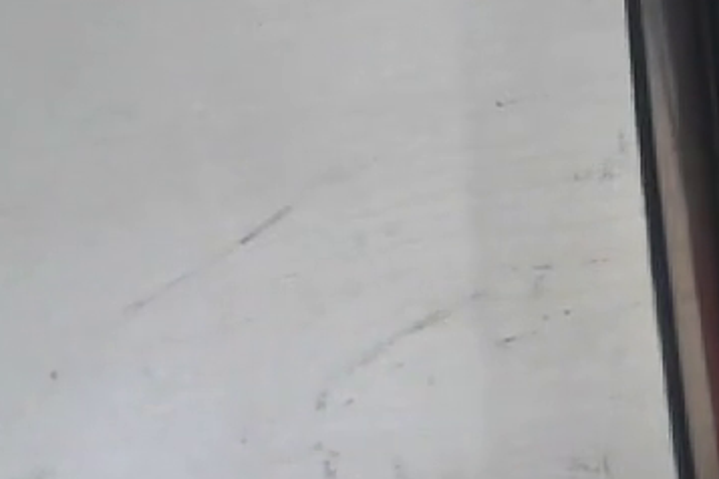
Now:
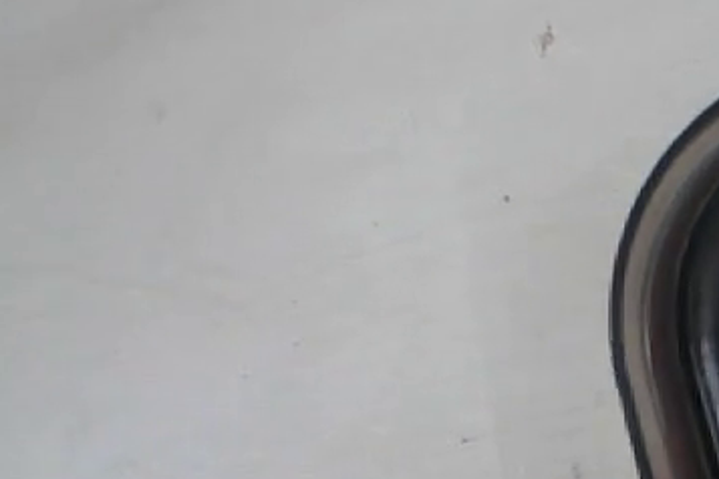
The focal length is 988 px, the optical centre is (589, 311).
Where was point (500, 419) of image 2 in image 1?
[536, 81]
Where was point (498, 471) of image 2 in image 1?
[531, 136]
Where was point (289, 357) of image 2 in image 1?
[304, 3]
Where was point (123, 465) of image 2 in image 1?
[116, 109]
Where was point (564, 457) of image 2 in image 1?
[605, 124]
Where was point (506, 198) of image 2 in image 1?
out of view
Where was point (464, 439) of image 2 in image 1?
[495, 100]
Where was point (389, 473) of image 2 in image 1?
[411, 132]
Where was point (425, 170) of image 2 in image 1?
out of view
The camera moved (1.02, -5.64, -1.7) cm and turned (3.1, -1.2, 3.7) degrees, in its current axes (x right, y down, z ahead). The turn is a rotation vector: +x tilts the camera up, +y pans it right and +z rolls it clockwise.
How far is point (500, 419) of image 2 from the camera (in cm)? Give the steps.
In image 1: (536, 81)
Lens distortion: small
Corrected for the turn = (536, 81) rotated by (-3.1, 1.2, -3.7) degrees = (544, 140)
Parallax in y = 140 - 419 = -279 px
Pixels from centre = 140 - 311 = -171 px
Depth = (focal length * move down - pixels from centre * move ahead) / parallax = (988 * (-5.64) - (-171) * (-1.7)) / (-279) = (-5572.32 - 290.7) / (-279) = -5863.02 / (-279) = 21.0 cm
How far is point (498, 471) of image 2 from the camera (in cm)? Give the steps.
In image 1: (531, 136)
Lens distortion: small
Corrected for the turn = (531, 136) rotated by (-3.1, 1.2, -3.7) degrees = (543, 194)
Parallax in y = 194 - 471 = -277 px
Pixels from centre = 194 - 311 = -117 px
Depth = (focal length * move down - pixels from centre * move ahead) / parallax = (988 * (-5.64) - (-117) * (-1.7)) / (-277) = (-5572.32 - 198.9) / (-277) = -5771.22 / (-277) = 20.8 cm
